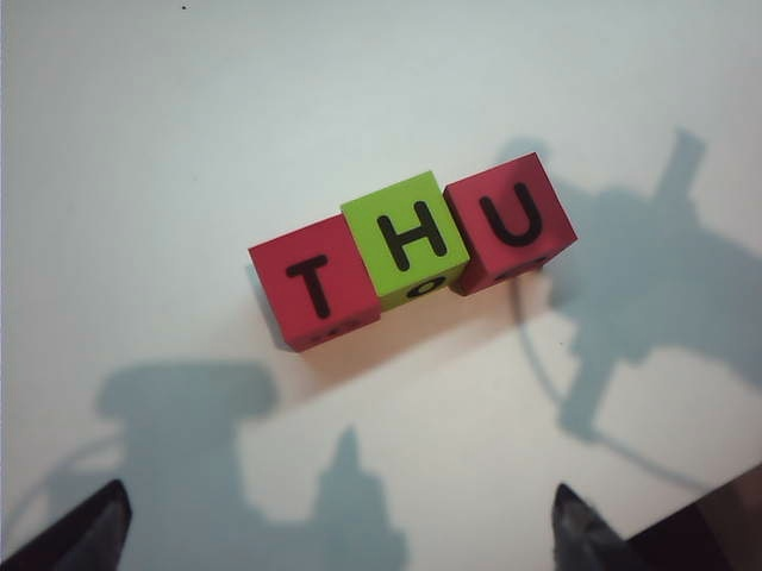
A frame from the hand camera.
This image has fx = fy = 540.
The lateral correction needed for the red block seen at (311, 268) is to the left.
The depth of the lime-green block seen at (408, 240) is 10.6 inches.
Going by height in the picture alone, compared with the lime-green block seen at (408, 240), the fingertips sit lower.
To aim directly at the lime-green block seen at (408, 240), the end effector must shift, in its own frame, down.
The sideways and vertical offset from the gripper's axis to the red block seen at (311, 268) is 1.2 inches to the left and 1.6 inches down.
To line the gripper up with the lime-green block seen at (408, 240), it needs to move 0.6 inches to the right.
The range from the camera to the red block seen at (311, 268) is 10.4 inches.
